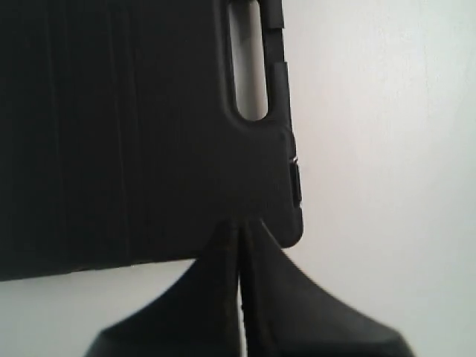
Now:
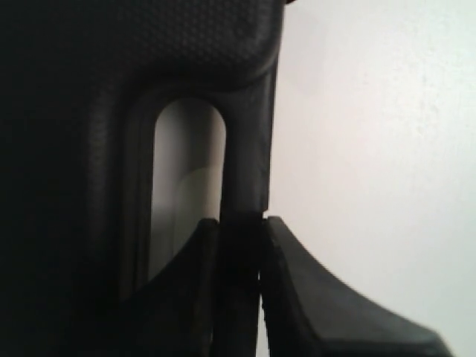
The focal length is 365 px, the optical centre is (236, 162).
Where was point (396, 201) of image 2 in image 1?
[370, 33]
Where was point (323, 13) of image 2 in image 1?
out of view
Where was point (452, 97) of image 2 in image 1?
out of view
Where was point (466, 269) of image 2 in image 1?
[416, 63]
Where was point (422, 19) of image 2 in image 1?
out of view
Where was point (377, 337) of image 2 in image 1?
on the gripper
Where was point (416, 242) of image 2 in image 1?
[385, 52]
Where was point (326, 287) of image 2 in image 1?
on the gripper
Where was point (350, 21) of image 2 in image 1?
out of view
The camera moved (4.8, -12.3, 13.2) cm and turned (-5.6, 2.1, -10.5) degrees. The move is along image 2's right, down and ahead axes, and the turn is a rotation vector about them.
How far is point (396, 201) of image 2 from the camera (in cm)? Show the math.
Match in image 1: (370, 33)
Lens distortion: small
Without the rotation = (370, 33) rotated by (5.6, -2.1, 10.5) degrees = (385, 20)
Parallax in y = 20 - 201 = -181 px
Pixels from centre = 20 - 162 = -142 px
Depth = (focal length * move down - pixels from centre * move ahead) / parallax = (365 * (-12.3) - (-142) * 13.2) / (-181) = (-4489.5 - (-1874.4)) / (-181) = -2615.1 / (-181) = 14.4 cm
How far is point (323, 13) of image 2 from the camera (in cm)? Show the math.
Match in image 1: out of view, so can't triangulate
Depth by eye: about 13.5 cm
